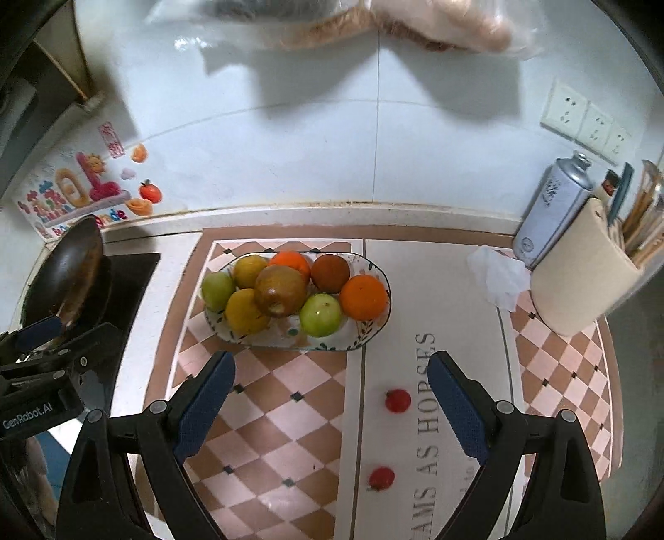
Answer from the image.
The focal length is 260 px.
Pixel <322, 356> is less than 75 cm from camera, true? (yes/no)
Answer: Yes
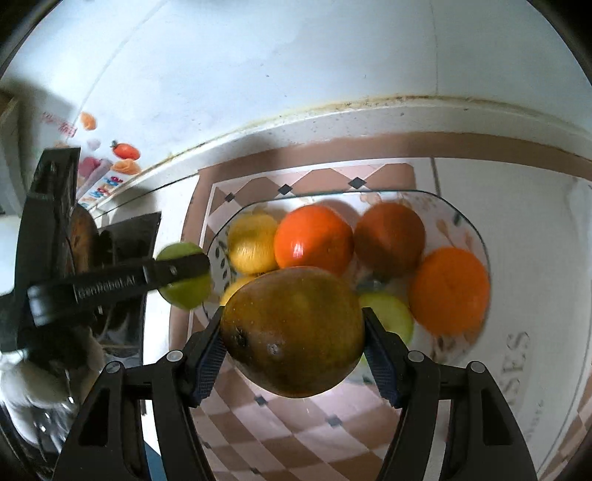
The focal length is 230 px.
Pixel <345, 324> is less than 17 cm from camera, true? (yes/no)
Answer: Yes
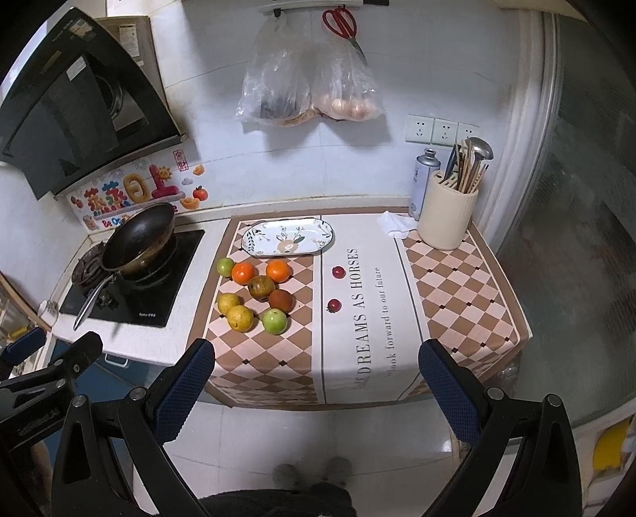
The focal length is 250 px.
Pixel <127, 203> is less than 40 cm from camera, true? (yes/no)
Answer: No
